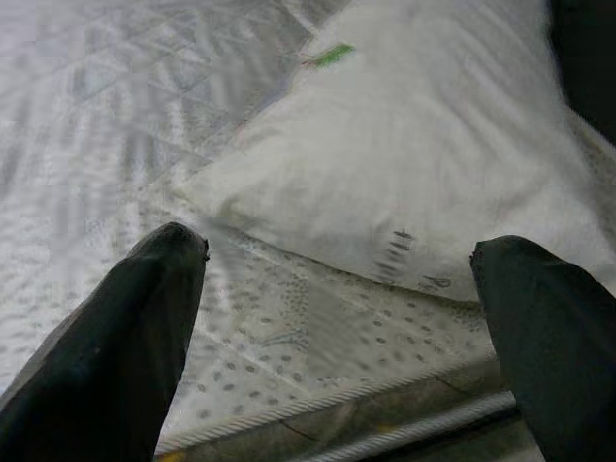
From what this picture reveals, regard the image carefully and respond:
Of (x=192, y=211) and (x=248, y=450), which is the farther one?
(x=192, y=211)

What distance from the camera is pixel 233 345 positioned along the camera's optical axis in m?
0.373

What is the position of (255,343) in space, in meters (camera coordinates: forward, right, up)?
(0.376, -0.048, -0.103)

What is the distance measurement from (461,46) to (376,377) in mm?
336

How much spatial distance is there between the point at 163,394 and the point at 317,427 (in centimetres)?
31.0

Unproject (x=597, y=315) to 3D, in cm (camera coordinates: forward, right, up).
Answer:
(6.6, 4.7, -1.4)

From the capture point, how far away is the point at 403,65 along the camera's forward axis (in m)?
0.394

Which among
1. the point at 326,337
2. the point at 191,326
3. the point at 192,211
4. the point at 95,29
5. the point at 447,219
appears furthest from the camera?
the point at 95,29

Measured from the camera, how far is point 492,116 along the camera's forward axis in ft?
1.185

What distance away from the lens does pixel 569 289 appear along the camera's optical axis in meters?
0.072

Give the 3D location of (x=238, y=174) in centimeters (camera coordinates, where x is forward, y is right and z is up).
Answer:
(39.1, -6.6, 5.4)

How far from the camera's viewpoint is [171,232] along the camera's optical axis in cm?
9.0

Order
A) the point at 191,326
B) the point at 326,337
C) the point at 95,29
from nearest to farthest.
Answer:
the point at 191,326, the point at 326,337, the point at 95,29

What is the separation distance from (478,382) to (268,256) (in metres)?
0.243

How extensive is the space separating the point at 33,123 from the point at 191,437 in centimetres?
47.3

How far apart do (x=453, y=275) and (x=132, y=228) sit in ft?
1.096

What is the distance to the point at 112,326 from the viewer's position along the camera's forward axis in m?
0.061

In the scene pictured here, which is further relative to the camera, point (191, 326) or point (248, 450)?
point (248, 450)

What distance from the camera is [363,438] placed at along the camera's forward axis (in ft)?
1.280

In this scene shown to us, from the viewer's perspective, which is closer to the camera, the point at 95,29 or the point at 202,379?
the point at 202,379

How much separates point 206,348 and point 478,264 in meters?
0.313

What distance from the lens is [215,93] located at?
621 millimetres

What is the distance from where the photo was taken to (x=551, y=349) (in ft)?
0.240
